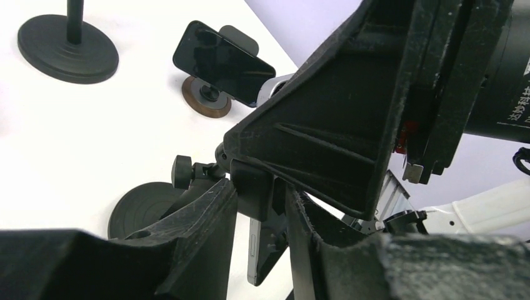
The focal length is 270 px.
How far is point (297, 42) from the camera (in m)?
0.78
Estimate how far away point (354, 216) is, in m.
0.10
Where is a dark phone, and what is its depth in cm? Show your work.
Pixel: (209, 57)
Opposite edges: (211, 84), (235, 45)
Apparent span = √((235 − 211)² + (84 − 45)²) = 46 px
Real span ≈ 7.0 cm
Distance from the camera = focal length × real span / apparent span = 270 × 7.0 / 46 = 41.1 cm
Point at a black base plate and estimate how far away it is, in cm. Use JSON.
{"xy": [83, 62], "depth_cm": 36.1}
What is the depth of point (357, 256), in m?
0.03
